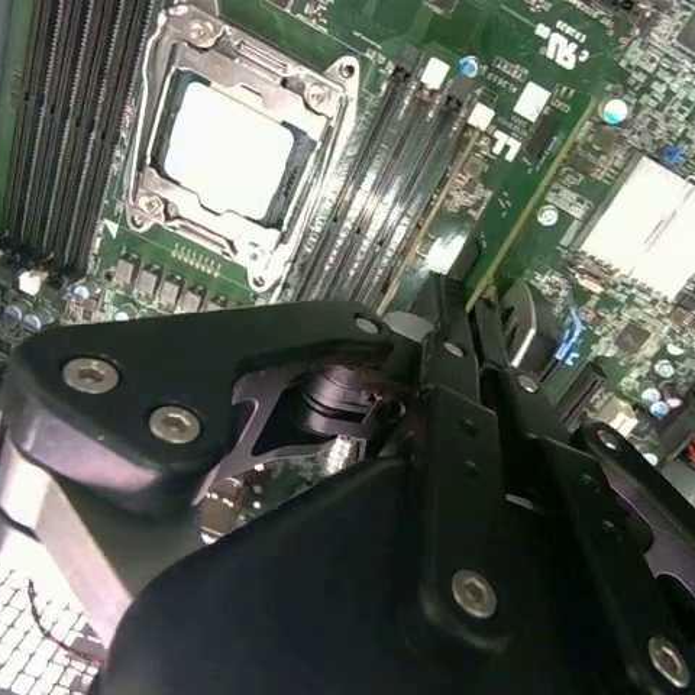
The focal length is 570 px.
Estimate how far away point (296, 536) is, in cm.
6.8
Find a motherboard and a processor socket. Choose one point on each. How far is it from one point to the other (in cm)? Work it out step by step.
Motherboard: at (614, 162), depth ≈ 21.6 cm
Processor socket: at (241, 133), depth ≈ 21.4 cm
Difference across the image ≈ 14.1 cm
Depth difference = 21.6 − 21.4 = 0.2 cm
Total distance = √(difference across the image² + depth difference²) = √(14.1² + 0.2²) = 14.1 cm
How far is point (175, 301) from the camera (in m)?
0.254
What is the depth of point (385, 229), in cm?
23.3
